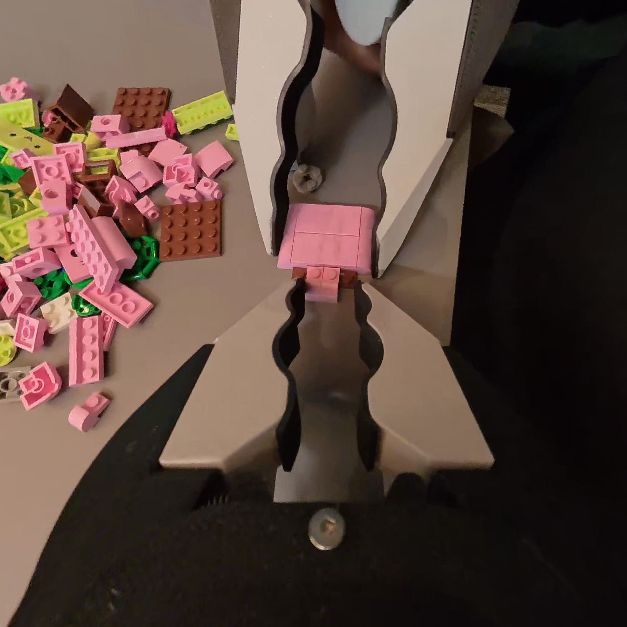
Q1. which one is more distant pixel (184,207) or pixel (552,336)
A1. Pixel (184,207)

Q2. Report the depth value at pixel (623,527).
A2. 0.091 m

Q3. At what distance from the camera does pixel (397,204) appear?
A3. 0.125 m

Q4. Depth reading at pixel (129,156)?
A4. 0.179 m

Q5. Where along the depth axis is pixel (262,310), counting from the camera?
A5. 0.113 m

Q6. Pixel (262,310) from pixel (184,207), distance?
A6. 0.097 m

